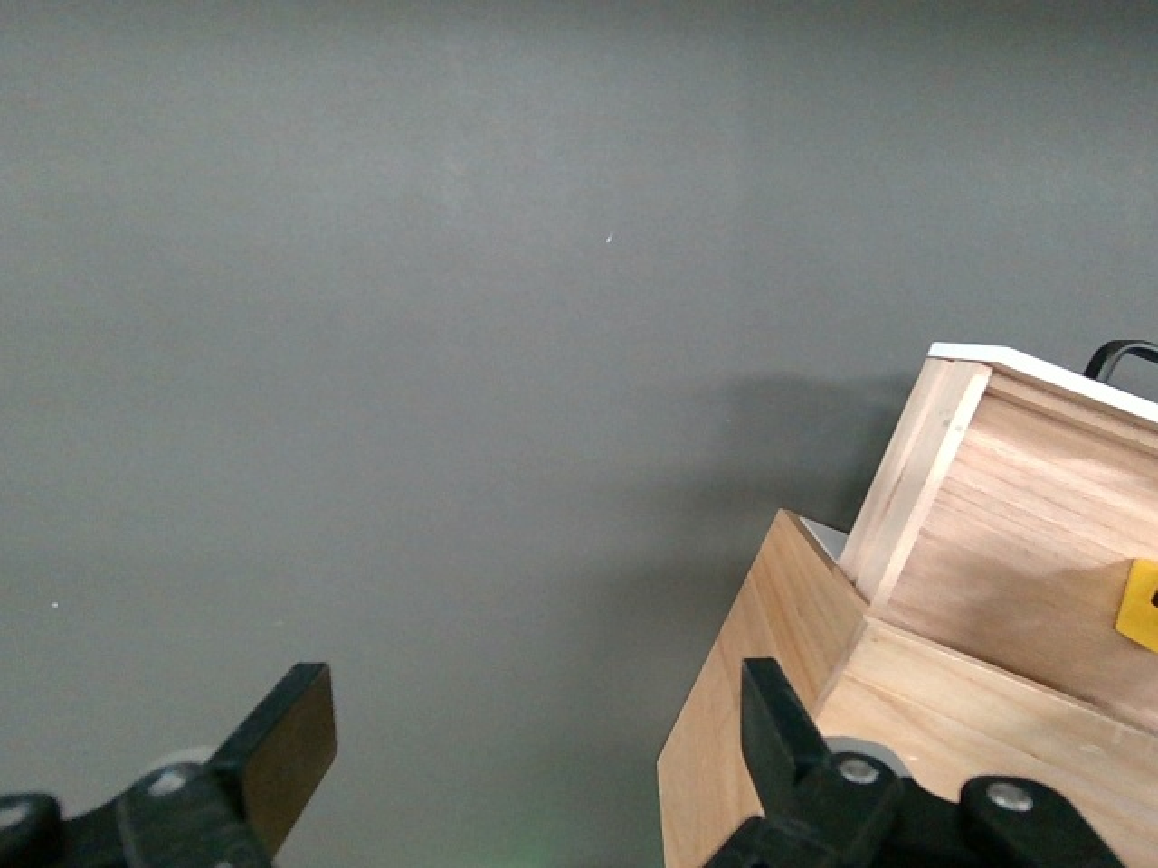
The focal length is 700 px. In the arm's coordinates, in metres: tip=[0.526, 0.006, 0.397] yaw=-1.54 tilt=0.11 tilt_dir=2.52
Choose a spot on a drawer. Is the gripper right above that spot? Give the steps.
Drawer: pixel (1014, 525)
Spot straight below the gripper: (604, 431)
Offset right in the image ≈ 0.260 m
Offset up in the image ≈ -0.042 m
Image right, in the arm's axes = (cos(yaw), sin(yaw)) = (cos(-1.54), sin(-1.54)) = (0.031, -1.000)
Image up, in the arm's axes = (-sin(yaw), cos(yaw)) = (1.000, 0.031)
Move = offset right * image right + offset up * image up = 0.260 * (0.031, -1.000) + (-0.042) * (1.000, 0.031) = (-0.034, -0.261) m
Goal = tip + move = (0.526, 0.006) + (-0.034, -0.261) = (0.492, -0.255) m
Distance to move = sqrt((-0.034)^2 + (-0.261)^2) = 0.263 m
Lined up (within 0.02 m)? 0.263 >= 0.02, so no
